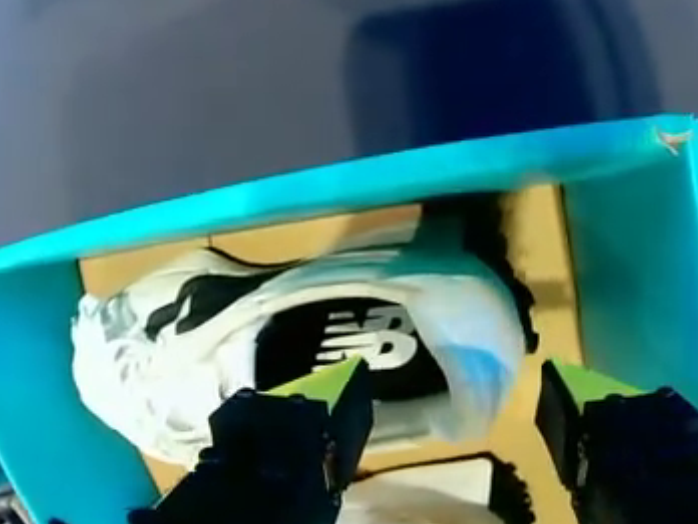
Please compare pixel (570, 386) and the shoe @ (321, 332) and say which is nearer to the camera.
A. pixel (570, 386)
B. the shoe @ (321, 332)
A.
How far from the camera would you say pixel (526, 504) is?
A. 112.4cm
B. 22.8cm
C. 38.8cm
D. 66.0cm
B.
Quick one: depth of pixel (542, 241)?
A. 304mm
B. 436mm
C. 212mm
C.
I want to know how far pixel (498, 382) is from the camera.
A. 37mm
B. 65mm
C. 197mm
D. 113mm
D.
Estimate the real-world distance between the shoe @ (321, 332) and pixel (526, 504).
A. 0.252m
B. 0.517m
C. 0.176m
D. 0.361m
C.
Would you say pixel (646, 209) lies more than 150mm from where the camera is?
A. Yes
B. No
B.
